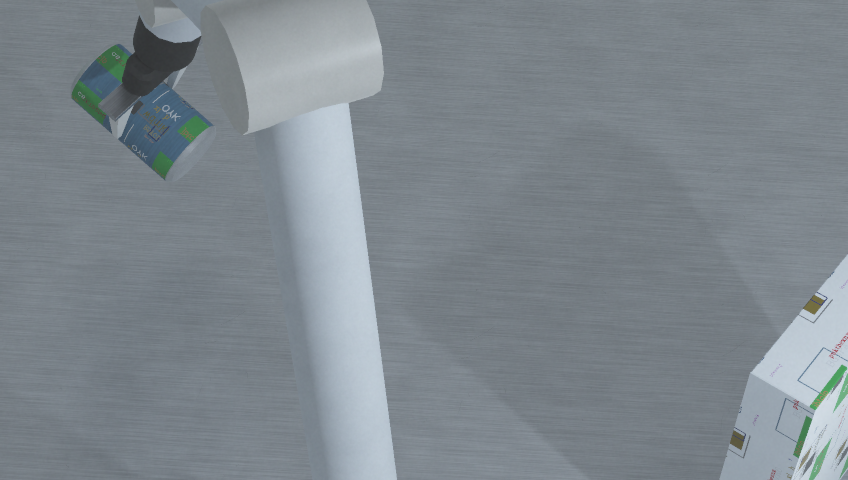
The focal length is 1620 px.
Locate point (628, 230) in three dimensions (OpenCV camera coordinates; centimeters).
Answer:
(20.2, -0.9, 160.4)

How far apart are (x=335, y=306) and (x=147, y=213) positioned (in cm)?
62.0

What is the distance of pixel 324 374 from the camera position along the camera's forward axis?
1056 mm

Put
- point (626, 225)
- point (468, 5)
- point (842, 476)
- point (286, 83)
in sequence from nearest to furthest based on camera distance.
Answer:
point (286, 83) → point (842, 476) → point (626, 225) → point (468, 5)

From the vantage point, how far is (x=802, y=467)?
1201 millimetres

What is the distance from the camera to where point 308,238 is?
99.5 cm

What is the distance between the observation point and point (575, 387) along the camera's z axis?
4.829 feet

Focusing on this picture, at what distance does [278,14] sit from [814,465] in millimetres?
586

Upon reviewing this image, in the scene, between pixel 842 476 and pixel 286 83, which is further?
pixel 842 476

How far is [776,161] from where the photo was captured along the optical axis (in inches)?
65.95

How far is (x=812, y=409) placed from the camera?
1.12m

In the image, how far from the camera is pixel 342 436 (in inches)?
42.74

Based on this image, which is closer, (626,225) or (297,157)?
(297,157)

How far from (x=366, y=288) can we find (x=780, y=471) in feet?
1.19

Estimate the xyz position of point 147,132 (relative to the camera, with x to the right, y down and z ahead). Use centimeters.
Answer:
(-24.3, -9.5, 142.5)

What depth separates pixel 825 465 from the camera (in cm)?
129.4

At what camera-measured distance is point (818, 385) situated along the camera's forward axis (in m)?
1.14

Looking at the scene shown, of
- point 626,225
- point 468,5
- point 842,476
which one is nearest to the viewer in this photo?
point 842,476

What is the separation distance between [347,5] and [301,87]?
54mm

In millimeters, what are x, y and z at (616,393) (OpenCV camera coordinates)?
(174, 139, 1469)

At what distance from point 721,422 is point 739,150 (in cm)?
35.3

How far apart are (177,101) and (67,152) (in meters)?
0.26

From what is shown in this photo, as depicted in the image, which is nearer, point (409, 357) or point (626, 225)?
point (409, 357)
